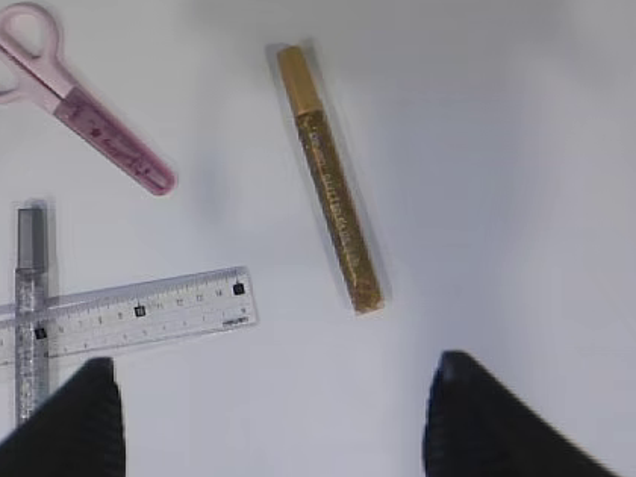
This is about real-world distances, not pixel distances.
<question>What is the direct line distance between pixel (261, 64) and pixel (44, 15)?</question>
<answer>11.3 centimetres.</answer>
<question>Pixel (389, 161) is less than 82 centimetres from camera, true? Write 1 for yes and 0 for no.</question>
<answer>1</answer>
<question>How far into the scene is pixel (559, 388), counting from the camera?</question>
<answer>35.9 centimetres.</answer>
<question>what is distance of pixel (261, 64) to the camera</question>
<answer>36.1 centimetres.</answer>
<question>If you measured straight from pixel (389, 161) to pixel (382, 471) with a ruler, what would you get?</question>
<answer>15.1 centimetres.</answer>
